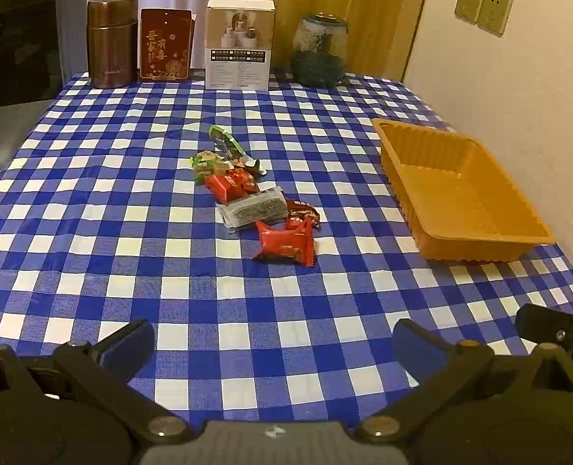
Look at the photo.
nearer the camera? point (143, 416) or point (253, 225)
Reply in plain English. For point (143, 416) versus point (253, 225), closer to the camera is point (143, 416).
Estimate how far from the lens point (291, 51) is. Reply in plain English. Measured from the camera, point (291, 51) is 81.7 cm away.
Point (230, 356) — depth? Reply in plain English. The camera is separated from point (230, 356) by 30.1 cm.
In the actual world, point (253, 225) is how far from point (291, 51)? Reply in plain English. The 3D distance between point (253, 225) and point (291, 51) comes to 58.5 cm.
Not the pixel distance, the real one: how far is point (230, 356) from point (445, 145)? Reply in plain English. The straight-line distance between point (230, 356) and point (445, 145) is 49.0 cm.
Can you tell me whether point (445, 145) or point (43, 223) is closer to the camera? Reply in plain English. The nearer to the camera, of point (445, 145) and point (43, 223), is point (43, 223).
